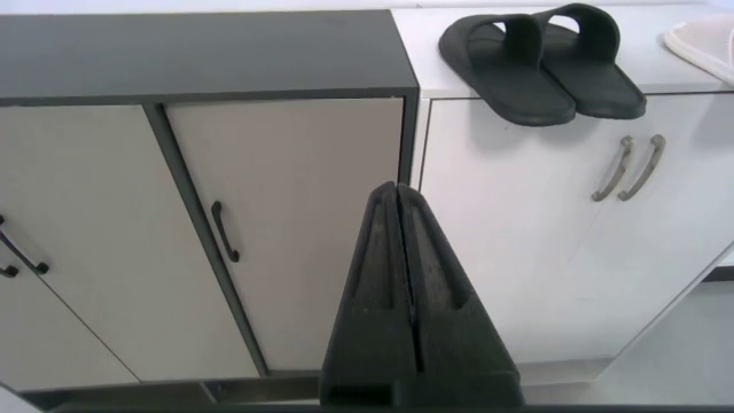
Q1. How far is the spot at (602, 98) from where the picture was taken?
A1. 25.3 cm.

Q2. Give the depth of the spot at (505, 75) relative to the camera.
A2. 27.6 cm.

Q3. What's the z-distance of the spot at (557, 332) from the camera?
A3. 59.3 cm.

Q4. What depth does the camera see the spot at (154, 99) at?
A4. 27.9 cm.

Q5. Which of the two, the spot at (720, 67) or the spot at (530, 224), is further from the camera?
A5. The spot at (530, 224).

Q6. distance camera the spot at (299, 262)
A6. 41.9 cm.

